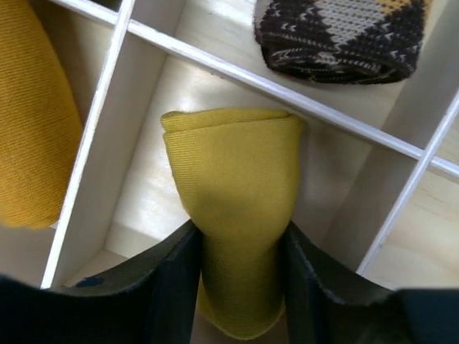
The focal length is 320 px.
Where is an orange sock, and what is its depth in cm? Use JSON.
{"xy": [28, 112], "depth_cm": 11.2}
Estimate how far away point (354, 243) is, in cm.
13.1
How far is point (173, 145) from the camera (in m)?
0.12
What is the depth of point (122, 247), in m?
0.17
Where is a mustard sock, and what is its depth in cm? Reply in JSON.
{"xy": [236, 185], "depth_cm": 11.5}
